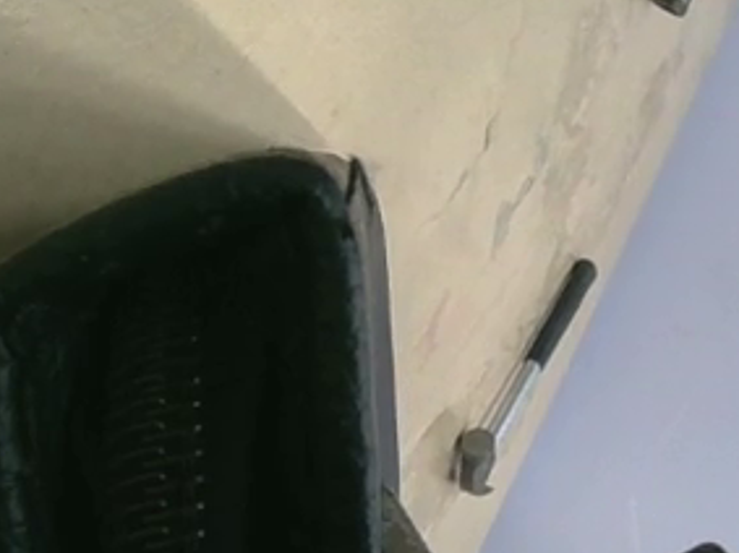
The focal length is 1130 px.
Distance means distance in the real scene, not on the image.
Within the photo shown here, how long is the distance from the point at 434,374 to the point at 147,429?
402 mm

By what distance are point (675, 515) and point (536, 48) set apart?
46.7cm

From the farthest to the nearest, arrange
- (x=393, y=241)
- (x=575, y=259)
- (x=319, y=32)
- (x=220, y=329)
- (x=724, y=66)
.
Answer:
(x=724, y=66) > (x=575, y=259) > (x=393, y=241) > (x=319, y=32) > (x=220, y=329)

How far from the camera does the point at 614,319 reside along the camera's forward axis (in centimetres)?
82.9

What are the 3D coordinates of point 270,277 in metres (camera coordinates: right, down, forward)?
(-0.007, 0.000, 0.077)

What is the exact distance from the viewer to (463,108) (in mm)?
370

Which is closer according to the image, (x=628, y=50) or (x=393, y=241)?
(x=393, y=241)

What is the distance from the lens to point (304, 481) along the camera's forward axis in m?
0.077

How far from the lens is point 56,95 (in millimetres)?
180

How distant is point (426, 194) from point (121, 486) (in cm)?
29.9

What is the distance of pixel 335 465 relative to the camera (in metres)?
0.077

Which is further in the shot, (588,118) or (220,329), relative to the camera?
(588,118)

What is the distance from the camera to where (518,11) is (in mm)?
384

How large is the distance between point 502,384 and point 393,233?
11.11 inches

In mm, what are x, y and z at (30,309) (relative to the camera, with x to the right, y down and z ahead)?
(-23, 2, 75)

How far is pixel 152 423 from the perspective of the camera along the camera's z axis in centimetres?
7.7

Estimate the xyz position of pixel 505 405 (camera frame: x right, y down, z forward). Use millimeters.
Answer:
(72, 71, 611)

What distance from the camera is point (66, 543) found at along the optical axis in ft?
0.254

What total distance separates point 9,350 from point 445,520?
0.577 metres

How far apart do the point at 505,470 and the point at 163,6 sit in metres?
0.592

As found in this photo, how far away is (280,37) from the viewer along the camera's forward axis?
240mm

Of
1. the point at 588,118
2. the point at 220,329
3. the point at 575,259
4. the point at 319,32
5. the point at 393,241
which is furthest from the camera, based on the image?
the point at 575,259
